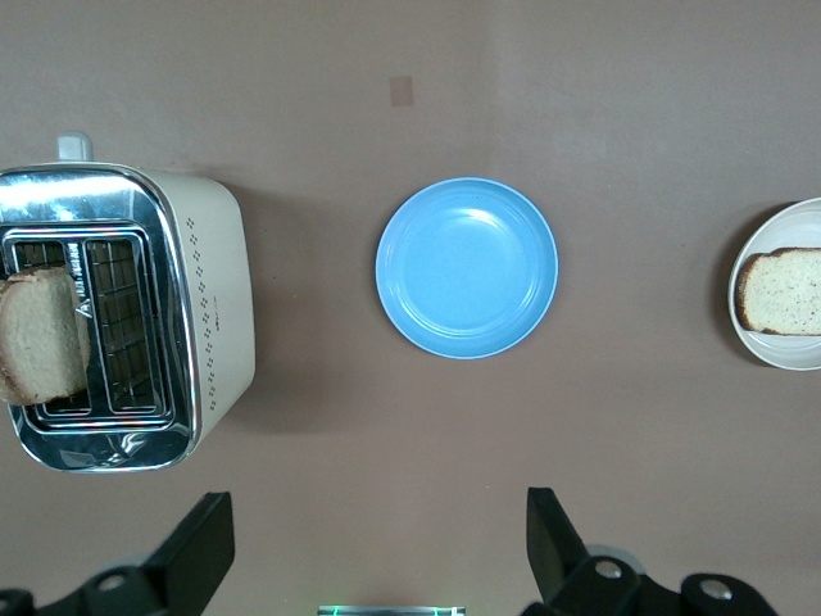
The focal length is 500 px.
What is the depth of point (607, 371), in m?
0.594
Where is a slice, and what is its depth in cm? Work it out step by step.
Pixel: (779, 282)
Edges: (778, 250), (778, 334)
Apparent size = 334 - 250 = 84 px
Real size: about 9.7 cm
Depth = focal length * real size / apparent size = 500 * 9.7 / 84 = 57.7 cm
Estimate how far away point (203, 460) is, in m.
0.606
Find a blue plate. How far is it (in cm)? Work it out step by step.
Pixel: (466, 256)
Edges: (376, 268), (557, 268)
Apparent size = 557 - 376 = 181 px
Real size: about 19.8 cm
Depth = focal length * real size / apparent size = 500 * 19.8 / 181 = 54.7 cm
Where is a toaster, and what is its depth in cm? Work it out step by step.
Pixel: (149, 243)
Edges: (117, 165), (138, 470)
Apparent size = sqrt((138 - 117)^2 + (470 - 165)^2) = 306 px
Real size: about 24.6 cm
Depth = focal length * real size / apparent size = 500 * 24.6 / 306 = 40.2 cm
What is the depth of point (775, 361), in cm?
57.8
